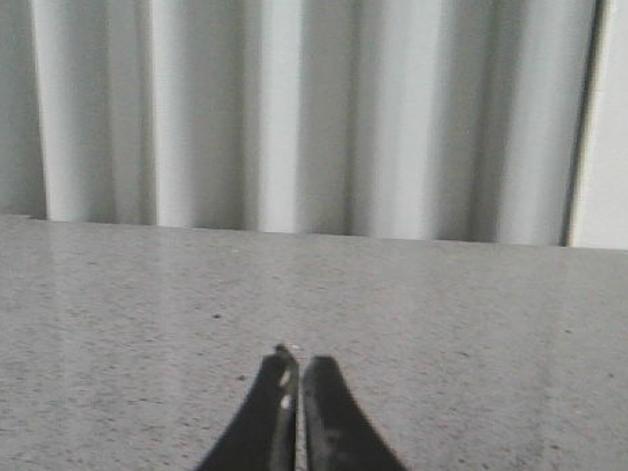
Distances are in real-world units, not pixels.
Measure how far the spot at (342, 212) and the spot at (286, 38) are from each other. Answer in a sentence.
It comes to 19.3 cm.
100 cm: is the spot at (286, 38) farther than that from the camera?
no
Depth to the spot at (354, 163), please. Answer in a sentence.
I'd estimate 69.4 cm.
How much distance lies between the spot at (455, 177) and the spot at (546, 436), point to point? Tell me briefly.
Roughly 36.0 cm in a straight line.
